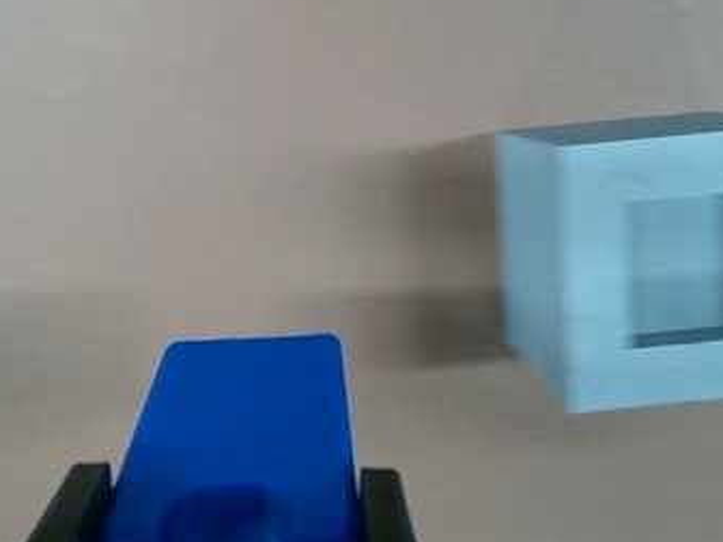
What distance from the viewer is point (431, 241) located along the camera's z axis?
0.351m

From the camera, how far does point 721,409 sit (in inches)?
15.10

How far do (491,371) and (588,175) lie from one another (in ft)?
0.405

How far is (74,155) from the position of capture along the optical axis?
327 millimetres

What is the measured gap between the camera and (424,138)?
1.119 feet

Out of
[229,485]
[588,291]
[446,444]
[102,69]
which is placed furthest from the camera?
[446,444]

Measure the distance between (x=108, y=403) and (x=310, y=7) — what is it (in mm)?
186

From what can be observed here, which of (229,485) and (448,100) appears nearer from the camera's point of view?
(229,485)

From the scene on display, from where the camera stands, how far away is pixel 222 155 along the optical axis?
1.095 ft

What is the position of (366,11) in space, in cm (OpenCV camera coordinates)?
(0.2, -10.4, 32.7)

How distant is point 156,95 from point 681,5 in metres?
0.217

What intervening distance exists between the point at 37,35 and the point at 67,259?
92 millimetres

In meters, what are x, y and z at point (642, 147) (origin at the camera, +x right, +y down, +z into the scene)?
(0.090, -0.040, 0.271)

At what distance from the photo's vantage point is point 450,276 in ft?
1.168

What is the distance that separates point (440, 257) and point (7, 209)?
0.592 feet

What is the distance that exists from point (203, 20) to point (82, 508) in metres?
0.235

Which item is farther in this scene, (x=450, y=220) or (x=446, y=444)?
(x=446, y=444)

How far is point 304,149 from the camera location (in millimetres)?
337

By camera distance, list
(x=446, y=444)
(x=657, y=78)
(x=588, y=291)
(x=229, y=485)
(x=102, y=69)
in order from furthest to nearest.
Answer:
(x=446, y=444) → (x=657, y=78) → (x=102, y=69) → (x=588, y=291) → (x=229, y=485)

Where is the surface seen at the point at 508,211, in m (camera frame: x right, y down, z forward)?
(0.060, -0.025, 0.344)

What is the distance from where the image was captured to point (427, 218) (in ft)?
1.145

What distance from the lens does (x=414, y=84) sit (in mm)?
336
